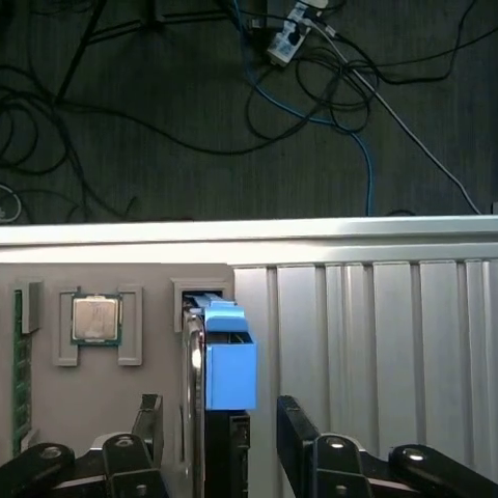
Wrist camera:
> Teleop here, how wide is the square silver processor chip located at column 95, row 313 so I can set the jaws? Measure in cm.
Best guess: 3.4 cm.
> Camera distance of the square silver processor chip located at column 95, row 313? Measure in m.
Looks like 0.298 m.
